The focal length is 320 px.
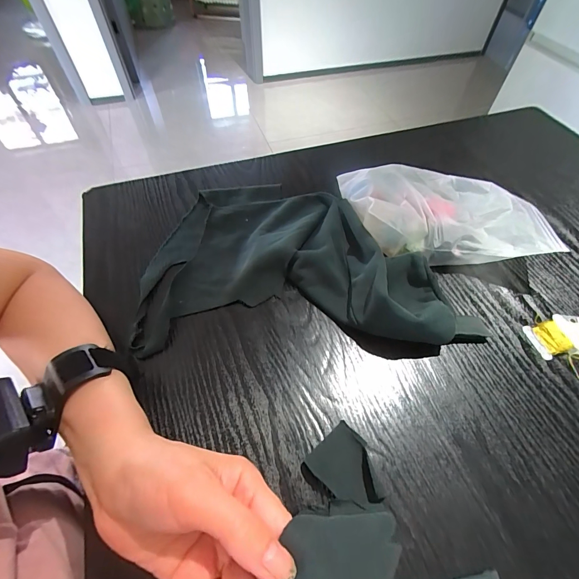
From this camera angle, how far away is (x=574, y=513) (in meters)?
0.247

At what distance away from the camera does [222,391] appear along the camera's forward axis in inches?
11.56

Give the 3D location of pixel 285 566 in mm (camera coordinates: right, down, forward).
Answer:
(-2, 135, 162)

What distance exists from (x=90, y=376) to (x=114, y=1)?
2769 millimetres

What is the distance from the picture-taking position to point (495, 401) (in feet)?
0.954

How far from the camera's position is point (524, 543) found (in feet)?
0.779

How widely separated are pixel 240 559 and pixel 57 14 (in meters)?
2.466

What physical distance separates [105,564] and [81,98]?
2.580m

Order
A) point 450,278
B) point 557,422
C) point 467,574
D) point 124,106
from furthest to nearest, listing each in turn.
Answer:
1. point 124,106
2. point 450,278
3. point 557,422
4. point 467,574

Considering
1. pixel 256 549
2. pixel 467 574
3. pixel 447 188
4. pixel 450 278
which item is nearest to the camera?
pixel 256 549

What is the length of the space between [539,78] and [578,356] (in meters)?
1.465

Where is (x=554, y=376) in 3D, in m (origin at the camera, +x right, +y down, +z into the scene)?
(0.252, 0.082, 0.303)

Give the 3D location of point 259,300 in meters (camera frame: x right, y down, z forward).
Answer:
(-0.032, 0.011, 0.344)

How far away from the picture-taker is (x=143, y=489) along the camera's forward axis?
0.176 meters

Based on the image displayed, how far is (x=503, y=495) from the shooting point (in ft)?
0.831

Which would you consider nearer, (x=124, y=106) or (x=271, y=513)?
(x=271, y=513)

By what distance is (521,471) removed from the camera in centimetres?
26.2

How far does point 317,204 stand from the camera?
0.415m

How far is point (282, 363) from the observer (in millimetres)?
309

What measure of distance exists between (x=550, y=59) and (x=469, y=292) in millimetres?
1426

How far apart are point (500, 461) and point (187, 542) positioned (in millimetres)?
244

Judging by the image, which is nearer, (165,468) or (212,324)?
(165,468)

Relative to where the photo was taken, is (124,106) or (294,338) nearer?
(294,338)
